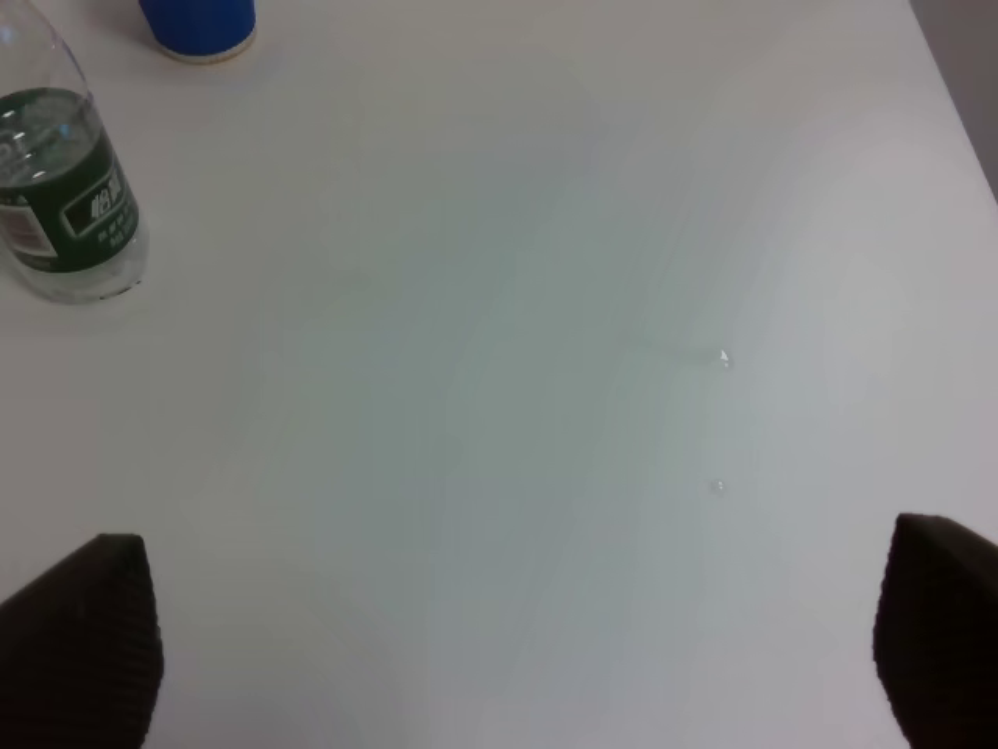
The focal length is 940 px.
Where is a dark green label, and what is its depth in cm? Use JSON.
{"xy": [67, 203], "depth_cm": 38.9}
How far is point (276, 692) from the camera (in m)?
0.339
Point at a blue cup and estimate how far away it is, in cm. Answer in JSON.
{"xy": [192, 30], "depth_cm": 51.2}
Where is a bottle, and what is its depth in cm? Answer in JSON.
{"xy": [74, 234], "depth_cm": 40.2}
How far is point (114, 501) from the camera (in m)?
0.381
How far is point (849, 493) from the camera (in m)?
0.392
